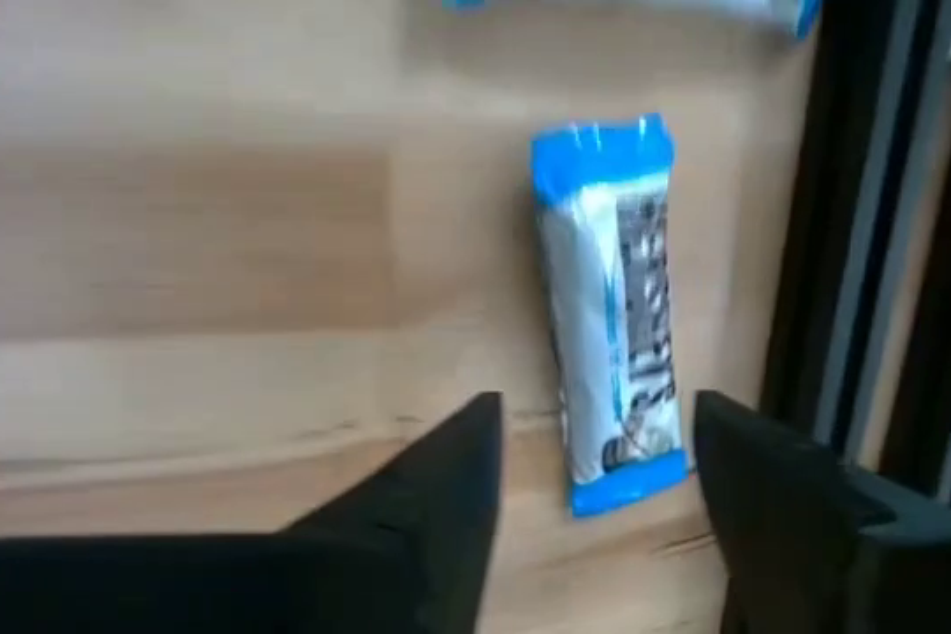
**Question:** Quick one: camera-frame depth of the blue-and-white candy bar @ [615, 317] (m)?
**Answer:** 0.13 m.

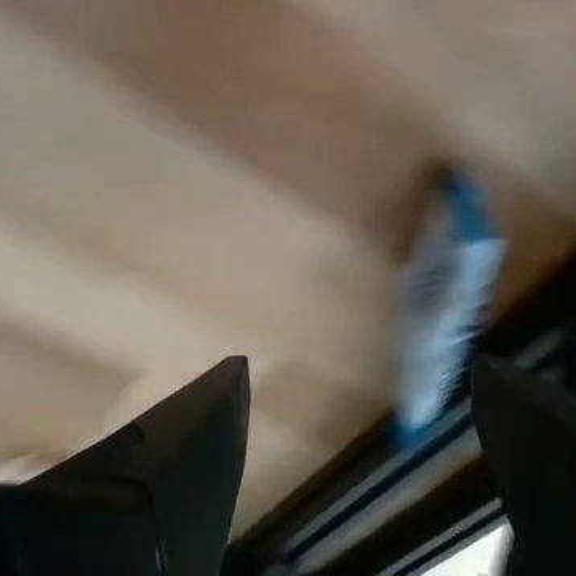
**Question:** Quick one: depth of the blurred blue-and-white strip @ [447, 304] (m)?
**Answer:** 0.14 m.

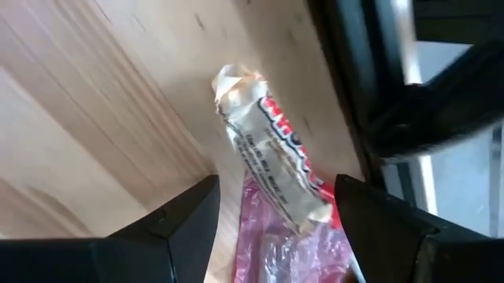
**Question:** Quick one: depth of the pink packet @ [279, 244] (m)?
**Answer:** 0.13 m.

